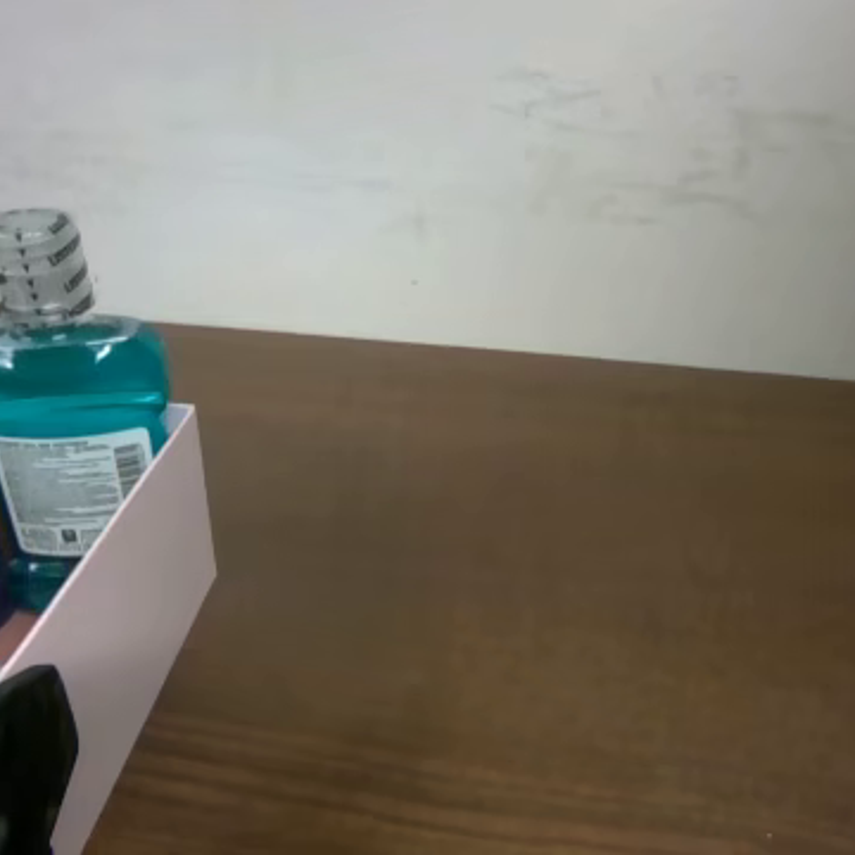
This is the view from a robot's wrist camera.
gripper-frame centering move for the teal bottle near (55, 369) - Left by 141 mm; down by 26 mm.
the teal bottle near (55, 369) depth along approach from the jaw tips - 188 mm.
